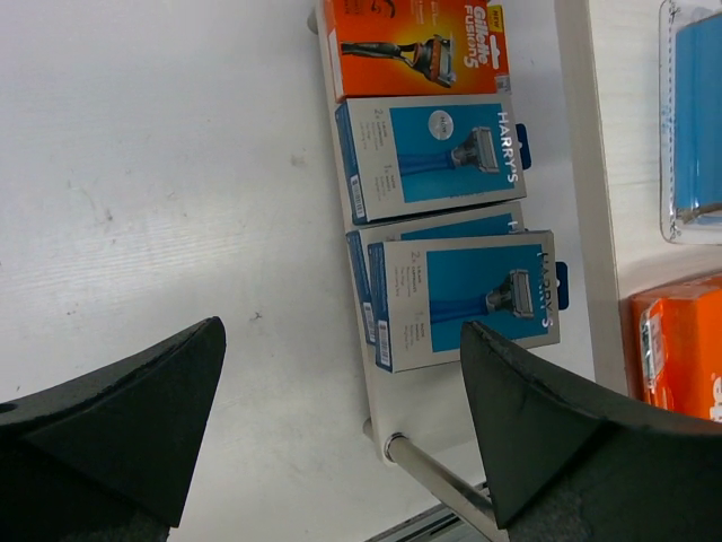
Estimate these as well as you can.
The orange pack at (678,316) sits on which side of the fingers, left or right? Easy: right.
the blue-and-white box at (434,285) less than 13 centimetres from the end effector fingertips No
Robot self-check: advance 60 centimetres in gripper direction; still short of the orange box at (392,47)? No
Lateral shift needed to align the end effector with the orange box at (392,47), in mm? About 31 millimetres to the right, I think.
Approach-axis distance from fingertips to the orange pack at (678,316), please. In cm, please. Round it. 1 centimetre more.
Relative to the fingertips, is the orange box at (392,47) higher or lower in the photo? The orange box at (392,47) is higher in the photo.
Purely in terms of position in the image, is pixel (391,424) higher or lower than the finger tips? Pixel (391,424) is lower in the image.
